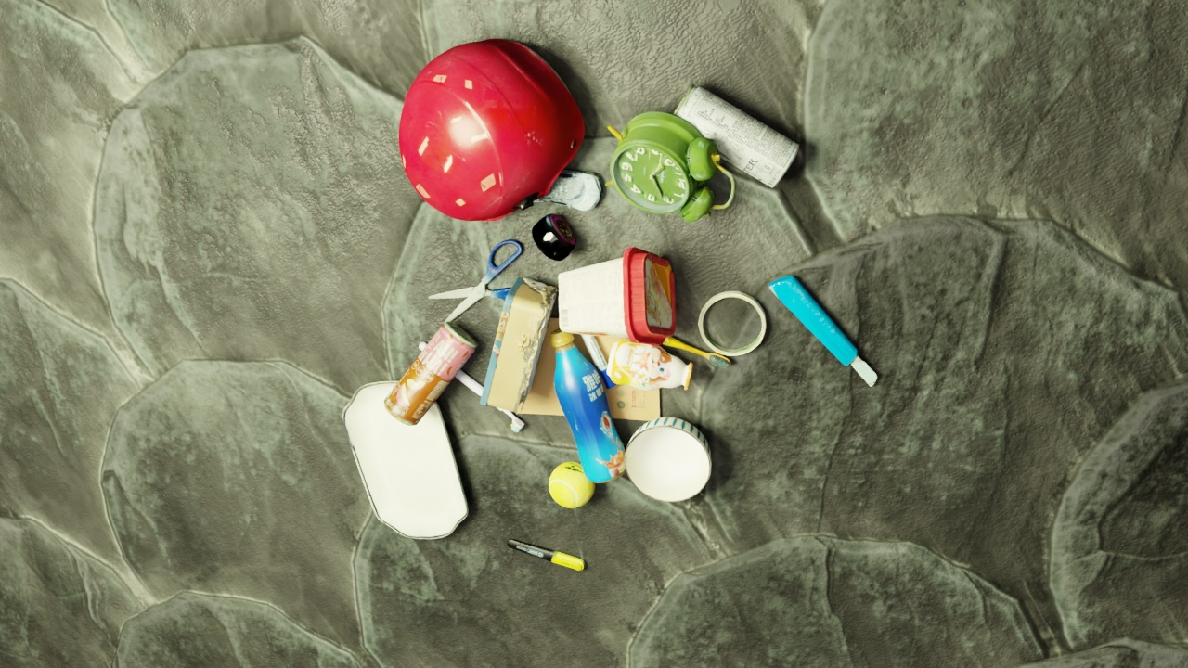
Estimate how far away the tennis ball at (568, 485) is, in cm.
121.3
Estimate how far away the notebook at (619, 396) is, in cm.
117.5
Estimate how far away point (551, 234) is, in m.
1.073
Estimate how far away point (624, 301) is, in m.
1.012
